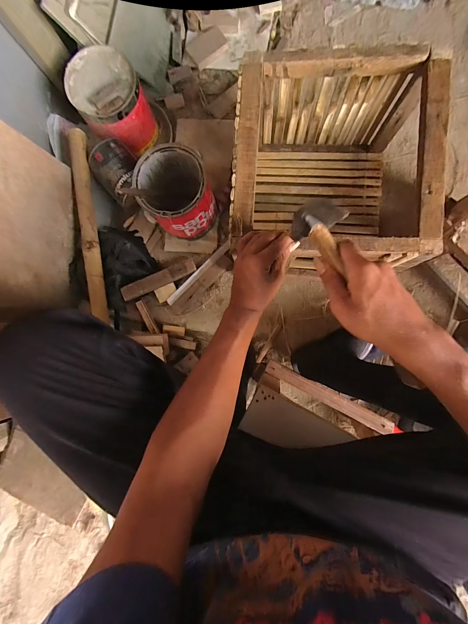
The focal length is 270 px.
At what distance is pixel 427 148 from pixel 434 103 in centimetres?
7.0

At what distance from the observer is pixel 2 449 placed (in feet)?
2.422

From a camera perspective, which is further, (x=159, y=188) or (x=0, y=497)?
(x=0, y=497)

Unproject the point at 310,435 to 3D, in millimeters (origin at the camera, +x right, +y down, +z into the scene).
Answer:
(133, 214, 474)

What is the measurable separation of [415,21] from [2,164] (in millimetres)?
1012

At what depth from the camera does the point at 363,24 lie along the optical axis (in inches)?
27.35

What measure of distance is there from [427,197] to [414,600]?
460mm

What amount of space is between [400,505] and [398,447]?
0.222ft

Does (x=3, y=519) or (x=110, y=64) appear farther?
(x=3, y=519)

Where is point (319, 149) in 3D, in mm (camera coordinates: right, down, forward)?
(201, -385, 647)

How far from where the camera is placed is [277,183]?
2.150ft

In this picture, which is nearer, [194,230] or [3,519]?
[194,230]

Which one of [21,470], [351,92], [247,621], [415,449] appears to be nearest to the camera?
[247,621]

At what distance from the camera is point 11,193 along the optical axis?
0.527 m

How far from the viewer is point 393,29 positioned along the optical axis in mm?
685

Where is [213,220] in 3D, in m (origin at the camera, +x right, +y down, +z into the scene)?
(-0.051, -0.227, 0.675)

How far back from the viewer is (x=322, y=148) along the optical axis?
648mm

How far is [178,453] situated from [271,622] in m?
0.136

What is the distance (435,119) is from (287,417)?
0.521m

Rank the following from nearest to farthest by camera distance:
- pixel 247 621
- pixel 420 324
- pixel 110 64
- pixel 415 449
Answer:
pixel 247 621
pixel 420 324
pixel 415 449
pixel 110 64

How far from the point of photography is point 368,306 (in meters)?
0.274

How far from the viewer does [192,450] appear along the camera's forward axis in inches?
10.63

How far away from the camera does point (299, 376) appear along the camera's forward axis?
61.2cm
